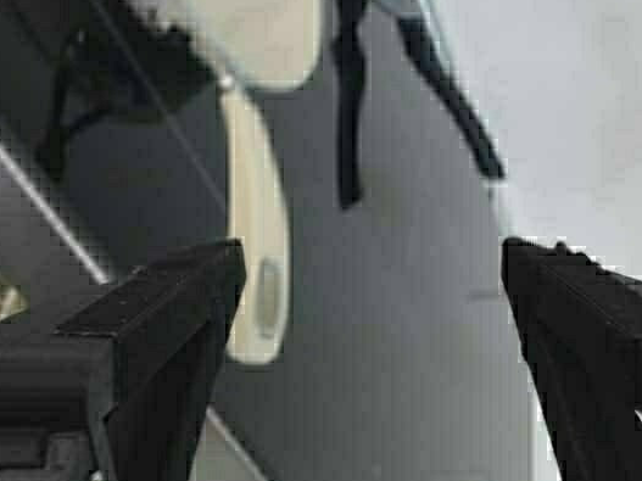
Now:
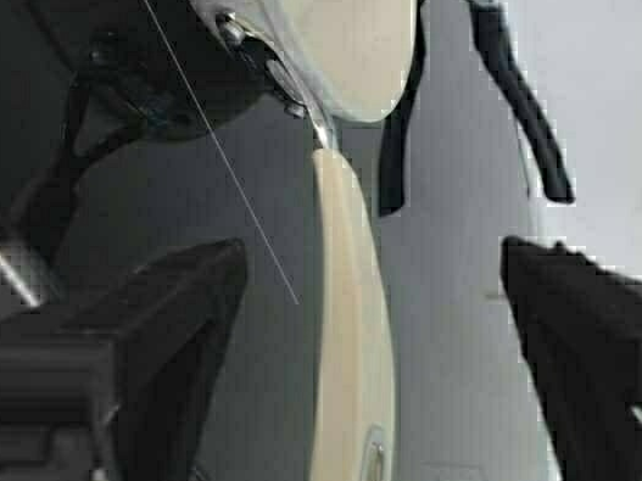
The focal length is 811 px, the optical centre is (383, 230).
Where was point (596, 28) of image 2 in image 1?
[532, 40]
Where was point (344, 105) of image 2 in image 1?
[255, 77]
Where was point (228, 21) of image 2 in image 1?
[161, 19]
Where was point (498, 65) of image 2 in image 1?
[427, 69]
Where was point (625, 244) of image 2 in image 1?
[587, 233]
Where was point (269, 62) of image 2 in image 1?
[193, 46]
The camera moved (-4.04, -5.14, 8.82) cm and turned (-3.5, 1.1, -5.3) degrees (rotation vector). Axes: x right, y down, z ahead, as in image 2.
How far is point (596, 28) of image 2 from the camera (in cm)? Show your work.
In image 1: (532, 40)
Lens distortion: small
With the camera's turn undone = (532, 40) rotated by (3.5, -1.1, 5.3) degrees = (538, 2)
Shift in x = 538 - 596 = -58 px
Pixels from centre = 538 - 383 = 155 px
Depth = (focal length * move right - pixels from centre * move ahead) / shift = (811 * (-4.04) - 155 * 8.82) / (-58) = (-3276.44 - 1367.1) / (-58) = -4643.54 / (-58) = 80.1 cm
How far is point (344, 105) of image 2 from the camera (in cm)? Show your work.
In image 1: (255, 77)
Lens distortion: small
With the camera's turn undone = (255, 77) rotated by (3.5, -1.1, 5.3) degrees = (254, 12)
Shift in y = 12 - 105 = -93 px
Pixels from centre = 12 - 230 = -218 px
Depth = (focal length * move down - pixels from centre * move ahead) / shift = (811 * (-5.14) - (-218) * 8.82) / (-93) = (-4168.54 - (-1922.76)) / (-93) = -2245.78 / (-93) = 24.1 cm
